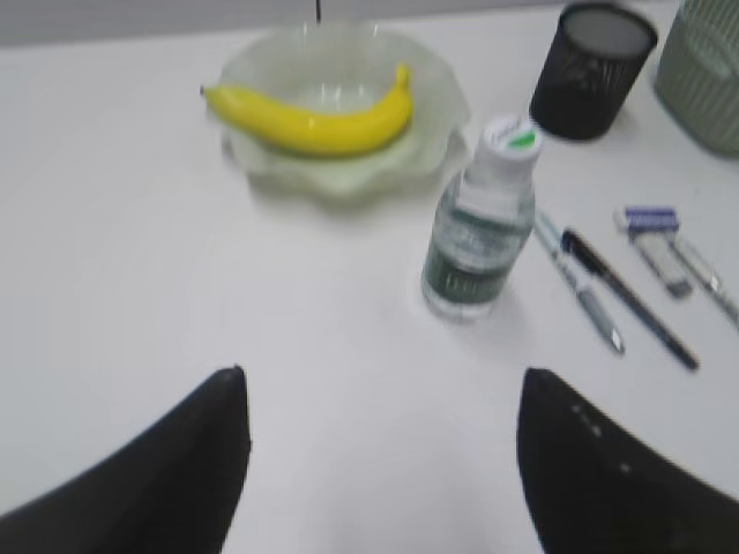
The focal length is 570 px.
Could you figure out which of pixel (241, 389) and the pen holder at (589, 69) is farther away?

pen holder at (589, 69)

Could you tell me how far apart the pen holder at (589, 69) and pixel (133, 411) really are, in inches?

16.8

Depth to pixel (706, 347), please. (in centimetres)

41.5

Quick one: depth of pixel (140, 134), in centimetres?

51.2

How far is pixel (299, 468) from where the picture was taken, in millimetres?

357

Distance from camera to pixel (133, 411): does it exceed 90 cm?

no

